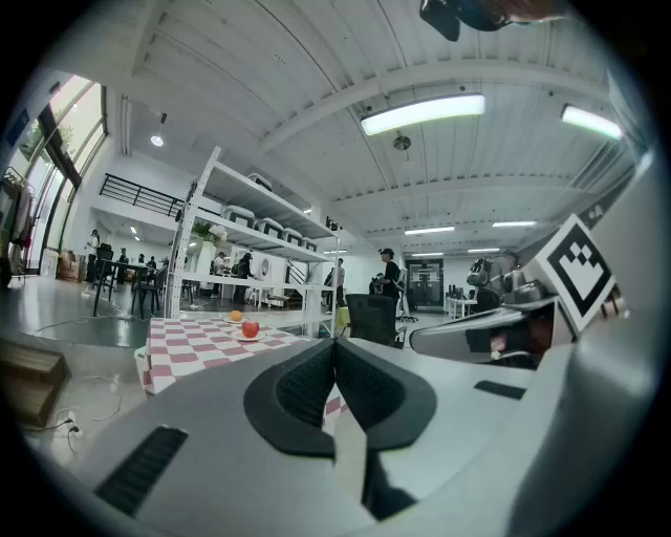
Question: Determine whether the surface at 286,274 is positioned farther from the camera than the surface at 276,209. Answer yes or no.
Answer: yes

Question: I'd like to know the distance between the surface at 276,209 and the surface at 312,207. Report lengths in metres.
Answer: 1.44

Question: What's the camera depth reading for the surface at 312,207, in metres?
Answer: 2.98

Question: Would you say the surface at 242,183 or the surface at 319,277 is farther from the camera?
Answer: surface at 319,277

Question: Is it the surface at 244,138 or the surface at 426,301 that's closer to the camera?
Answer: surface at 244,138

